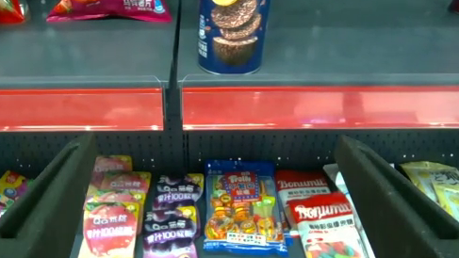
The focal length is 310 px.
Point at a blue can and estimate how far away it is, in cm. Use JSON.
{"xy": [234, 4], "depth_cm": 25.0}
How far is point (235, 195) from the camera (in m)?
0.66
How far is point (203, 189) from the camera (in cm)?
68.5
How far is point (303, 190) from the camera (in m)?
0.68
